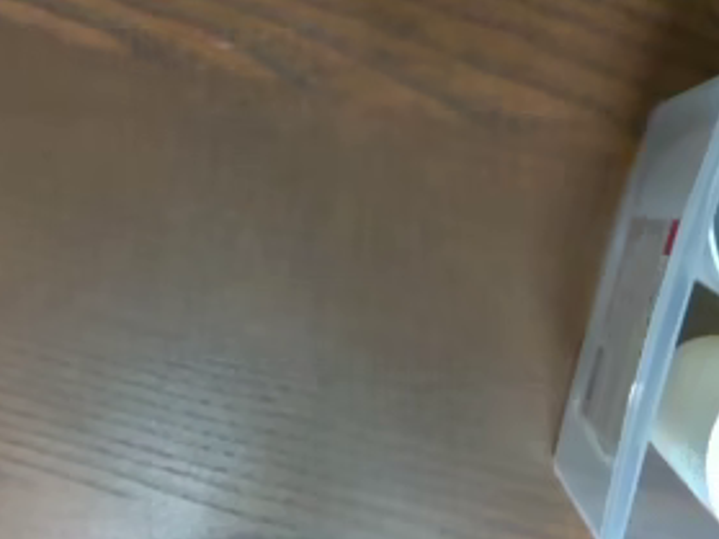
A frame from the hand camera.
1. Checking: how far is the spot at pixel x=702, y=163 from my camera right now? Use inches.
10.1 inches
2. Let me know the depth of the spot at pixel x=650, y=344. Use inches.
10.2 inches
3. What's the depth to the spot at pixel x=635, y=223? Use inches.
12.9 inches
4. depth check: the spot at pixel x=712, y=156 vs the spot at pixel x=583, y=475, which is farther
the spot at pixel x=583, y=475
